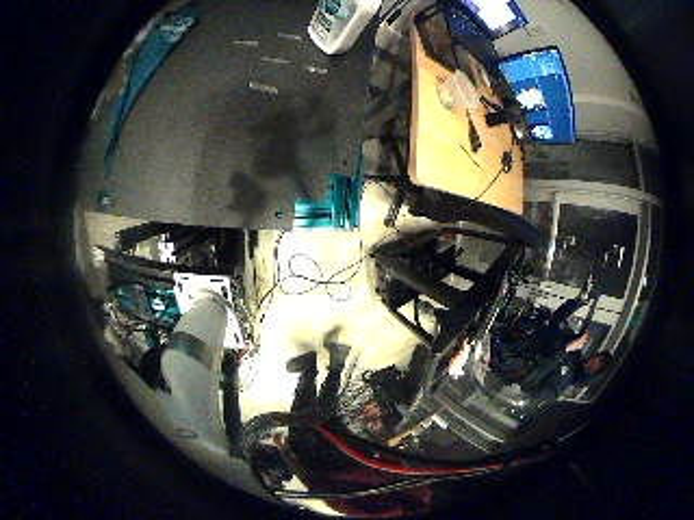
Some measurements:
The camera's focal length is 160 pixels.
**I need the actual distance from the spot at 371,157 to the spot at 224,185, not the on-screen one.
[a] 467 mm
[b] 1076 mm
[c] 709 mm**
b

**How much distance lies between the spot at 270,245 and the spot at 363,107, point to point?
[a] 966 mm
[b] 542 mm
[c] 304 mm**
a

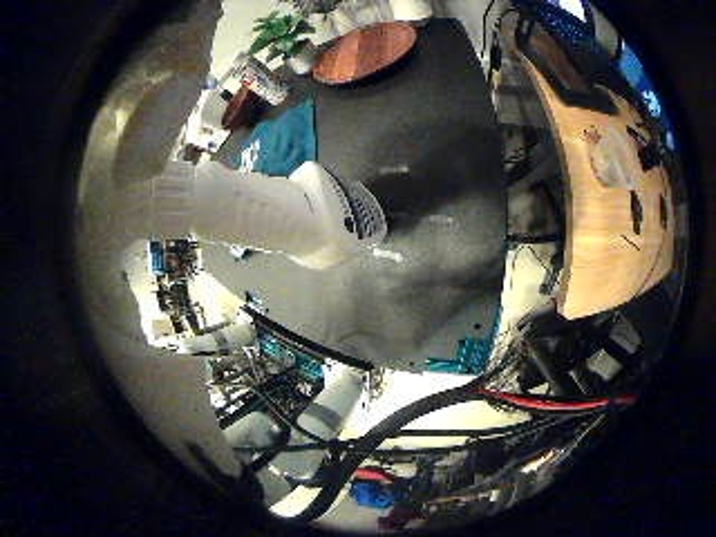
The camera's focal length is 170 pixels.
**I need the actual distance from the teal cloth at 276,142 to the spot at 415,338, not the on-screen one.
[a] 488 mm
[b] 770 mm**
a

**How much distance lies between the spot at 515,307 and the dark table at 430,146, point to point?
[a] 6512 mm
[b] 2047 mm
[c] 1148 mm
[d] 3651 mm**
c

